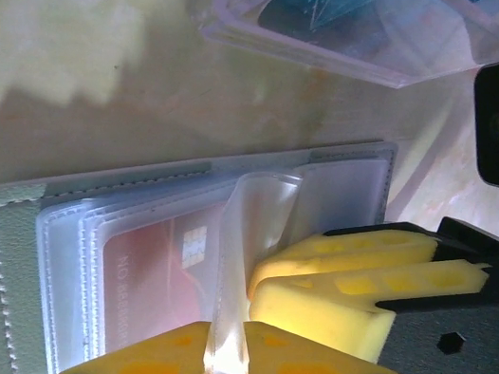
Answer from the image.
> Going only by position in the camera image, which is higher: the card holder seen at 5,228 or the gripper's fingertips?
The card holder seen at 5,228
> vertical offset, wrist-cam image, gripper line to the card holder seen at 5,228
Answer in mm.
29 mm up
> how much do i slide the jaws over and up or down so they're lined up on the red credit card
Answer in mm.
18 mm to the left; 6 mm up
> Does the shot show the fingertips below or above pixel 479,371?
Above
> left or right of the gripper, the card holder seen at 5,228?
Left
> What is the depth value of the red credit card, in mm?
103 mm
